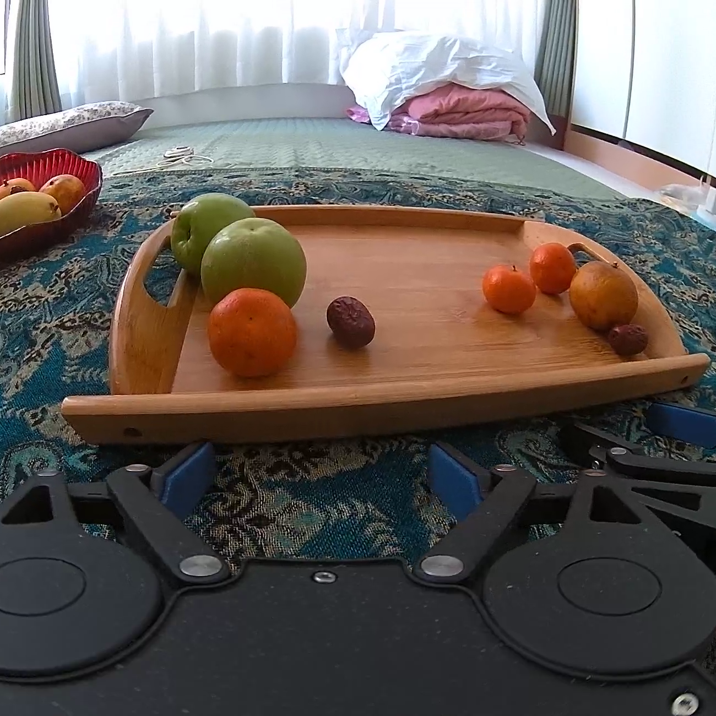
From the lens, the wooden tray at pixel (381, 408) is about 6.4 inches away.
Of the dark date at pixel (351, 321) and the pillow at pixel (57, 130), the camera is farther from the pillow.
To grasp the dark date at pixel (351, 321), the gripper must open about 0.8 inches.
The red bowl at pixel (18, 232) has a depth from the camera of 12.2 inches.
